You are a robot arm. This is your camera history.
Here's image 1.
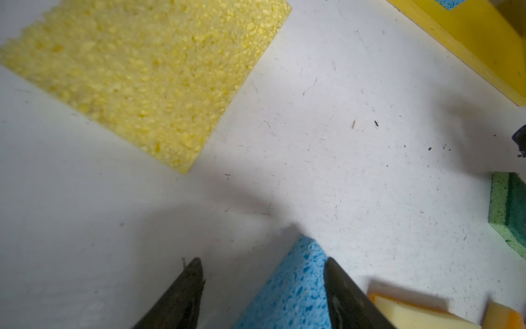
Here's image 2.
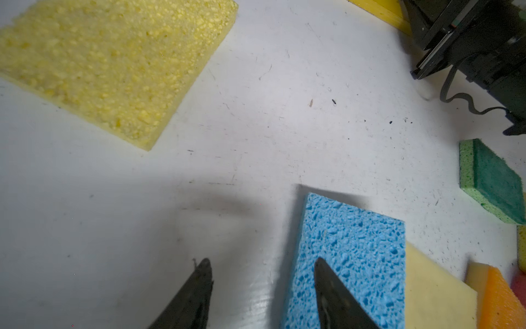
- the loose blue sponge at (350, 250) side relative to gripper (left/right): Right
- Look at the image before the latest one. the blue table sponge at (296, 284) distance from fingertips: 1.1 inches
